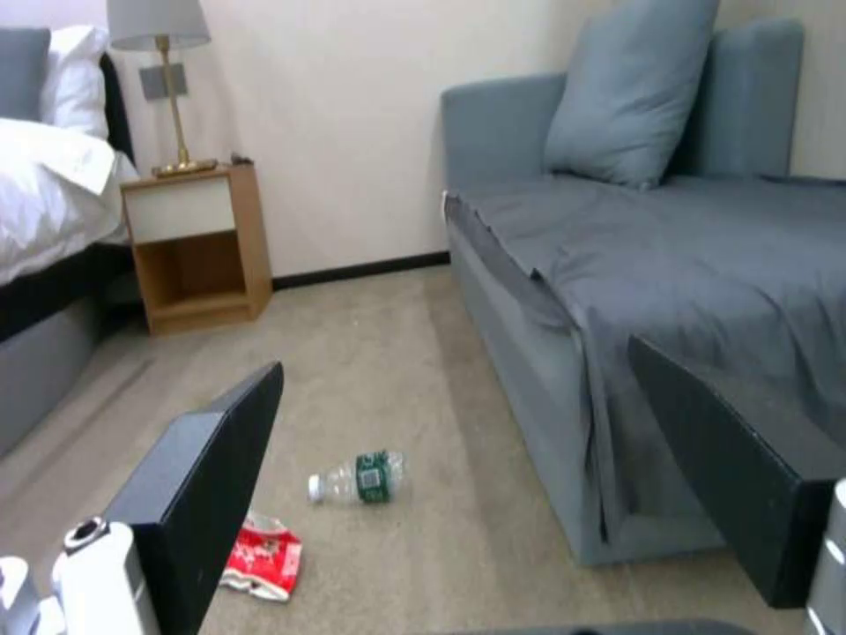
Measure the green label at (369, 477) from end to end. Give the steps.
True size ≈ 5.8 cm
Endpoints: (356, 478), (388, 476)
Size in the image = √((388 − 356)² + (478 − 476)²) = 32 px
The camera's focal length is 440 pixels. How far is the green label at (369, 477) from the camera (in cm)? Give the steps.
Depth = focal length × true size ÷ size in the image = 440 × 5.8 ÷ 32 = 79.8 cm
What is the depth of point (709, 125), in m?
1.147
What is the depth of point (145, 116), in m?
1.779
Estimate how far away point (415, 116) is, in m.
1.882
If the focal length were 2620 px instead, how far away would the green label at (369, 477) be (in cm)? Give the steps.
Depth = focal length × true size ÷ size in the image = 2620 × 5.8 ÷ 32 = 474.9 cm
